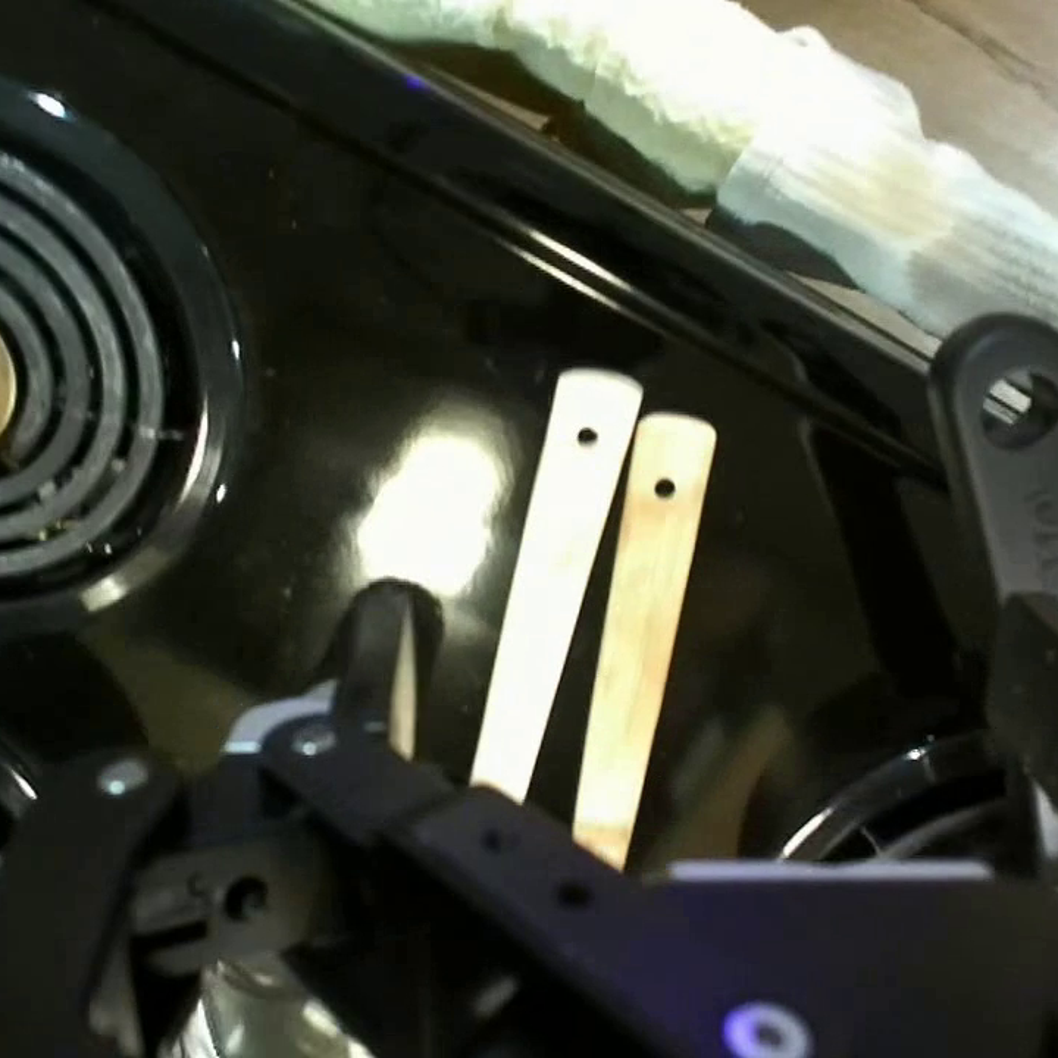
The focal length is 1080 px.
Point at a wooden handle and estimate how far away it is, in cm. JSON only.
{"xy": [673, 445], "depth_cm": 34.5}
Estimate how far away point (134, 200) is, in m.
0.328
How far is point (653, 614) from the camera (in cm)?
35.9
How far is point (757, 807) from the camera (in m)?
0.383
